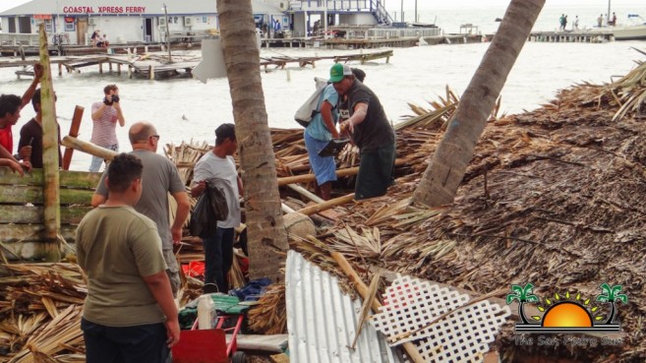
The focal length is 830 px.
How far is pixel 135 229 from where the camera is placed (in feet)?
14.3

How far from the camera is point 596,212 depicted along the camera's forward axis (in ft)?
18.8

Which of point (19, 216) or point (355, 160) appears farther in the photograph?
point (355, 160)

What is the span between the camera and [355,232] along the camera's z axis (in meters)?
6.68

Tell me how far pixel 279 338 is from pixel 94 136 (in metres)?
6.54

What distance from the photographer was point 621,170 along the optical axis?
6.18 meters

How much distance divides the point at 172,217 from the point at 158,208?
2500 mm

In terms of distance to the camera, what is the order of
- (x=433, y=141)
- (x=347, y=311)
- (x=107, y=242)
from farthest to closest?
(x=433, y=141), (x=347, y=311), (x=107, y=242)

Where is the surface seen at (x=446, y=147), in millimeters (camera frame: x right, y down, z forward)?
(1109, -308, 7426)

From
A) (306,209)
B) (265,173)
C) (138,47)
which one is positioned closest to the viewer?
(265,173)

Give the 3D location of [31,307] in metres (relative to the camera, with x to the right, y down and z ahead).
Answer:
(-2.36, 1.02, 6.74)

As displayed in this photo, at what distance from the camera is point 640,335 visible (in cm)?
461

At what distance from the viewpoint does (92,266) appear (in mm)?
4500

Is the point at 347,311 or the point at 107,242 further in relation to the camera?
the point at 347,311

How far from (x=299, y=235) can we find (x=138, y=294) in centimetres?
274

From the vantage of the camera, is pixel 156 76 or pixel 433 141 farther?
pixel 156 76

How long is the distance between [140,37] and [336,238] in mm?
68324

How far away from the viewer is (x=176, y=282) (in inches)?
235

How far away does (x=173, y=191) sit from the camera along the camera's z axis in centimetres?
580

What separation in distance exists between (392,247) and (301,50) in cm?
7165

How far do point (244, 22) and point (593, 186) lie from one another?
9.81ft

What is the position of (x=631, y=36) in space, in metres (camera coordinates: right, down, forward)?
(27.87, -13.05, 74.88)

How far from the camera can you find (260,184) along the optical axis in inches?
268
